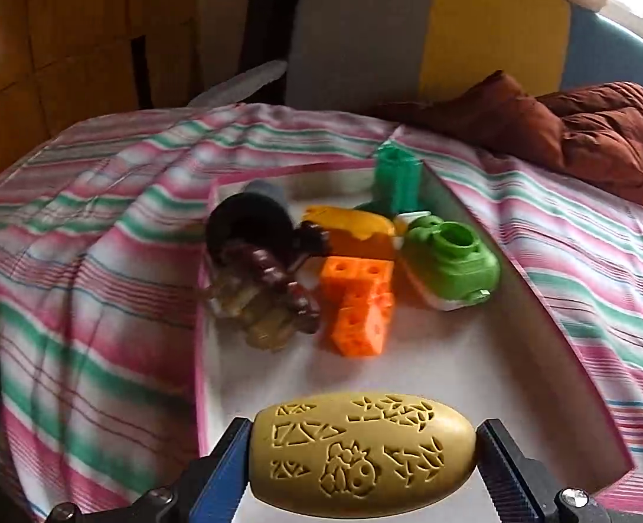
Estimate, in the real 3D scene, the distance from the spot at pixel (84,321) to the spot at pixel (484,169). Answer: 430 millimetres.
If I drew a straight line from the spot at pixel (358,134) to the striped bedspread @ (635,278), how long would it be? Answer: 353 millimetres.
